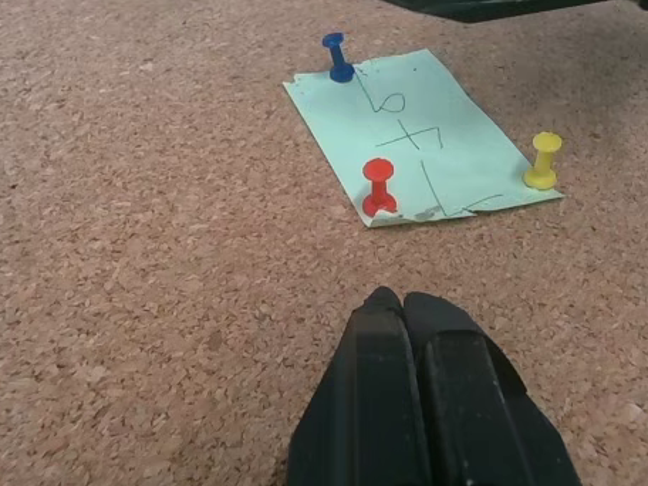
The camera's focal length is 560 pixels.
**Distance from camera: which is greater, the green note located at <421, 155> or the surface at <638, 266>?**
Probably the green note located at <421, 155>.

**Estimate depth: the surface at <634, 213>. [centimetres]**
The surface at <634, 213> sits about 13.4 cm away.

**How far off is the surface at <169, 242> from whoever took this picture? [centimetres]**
About 12.4 cm from the camera.

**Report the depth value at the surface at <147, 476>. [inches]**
Its depth is about 3.5 in.

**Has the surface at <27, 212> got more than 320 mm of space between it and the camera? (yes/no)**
No

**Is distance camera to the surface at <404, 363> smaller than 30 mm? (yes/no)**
No

